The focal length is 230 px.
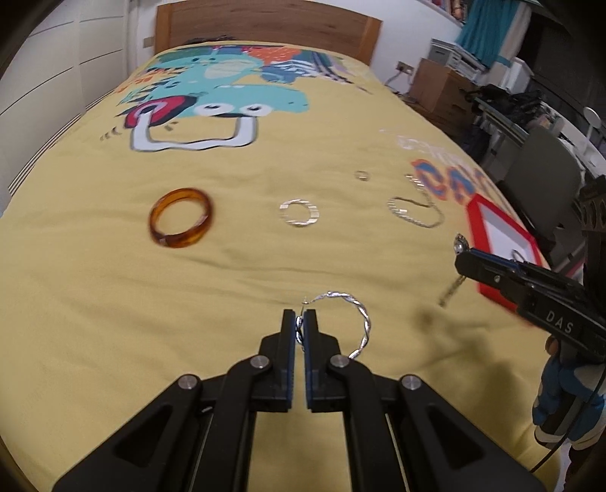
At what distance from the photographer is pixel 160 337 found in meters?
0.158

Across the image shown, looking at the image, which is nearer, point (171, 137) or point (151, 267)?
point (151, 267)

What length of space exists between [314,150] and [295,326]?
30.4 centimetres

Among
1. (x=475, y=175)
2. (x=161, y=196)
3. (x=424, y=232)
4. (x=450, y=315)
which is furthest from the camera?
(x=475, y=175)

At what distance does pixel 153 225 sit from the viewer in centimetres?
20.9

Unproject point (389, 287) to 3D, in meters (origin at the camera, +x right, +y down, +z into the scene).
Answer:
(0.090, 0.032, 0.221)

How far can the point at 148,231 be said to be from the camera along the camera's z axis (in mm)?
210

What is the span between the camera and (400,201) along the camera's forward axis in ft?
0.991

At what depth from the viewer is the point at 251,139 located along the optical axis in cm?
32.9

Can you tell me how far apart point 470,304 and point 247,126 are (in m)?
0.432

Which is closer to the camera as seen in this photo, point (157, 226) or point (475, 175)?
point (157, 226)

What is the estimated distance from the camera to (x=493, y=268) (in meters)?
0.120

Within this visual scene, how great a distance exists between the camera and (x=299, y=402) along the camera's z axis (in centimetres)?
15.2

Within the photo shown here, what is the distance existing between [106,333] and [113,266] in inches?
2.74

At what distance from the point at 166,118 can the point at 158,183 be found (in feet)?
0.766

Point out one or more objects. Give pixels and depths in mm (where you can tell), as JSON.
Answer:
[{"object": "small ring", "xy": [362, 175]}, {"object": "yellow bedspread", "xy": [114, 303], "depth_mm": 161}, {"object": "twisted silver hoop earring", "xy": [360, 322]}, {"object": "amber bangle", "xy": [180, 223]}, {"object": "silver chain", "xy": [415, 212]}]

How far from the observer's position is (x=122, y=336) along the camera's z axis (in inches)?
5.87

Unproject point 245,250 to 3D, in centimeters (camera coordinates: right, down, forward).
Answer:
(-5.1, -0.4, 21.8)
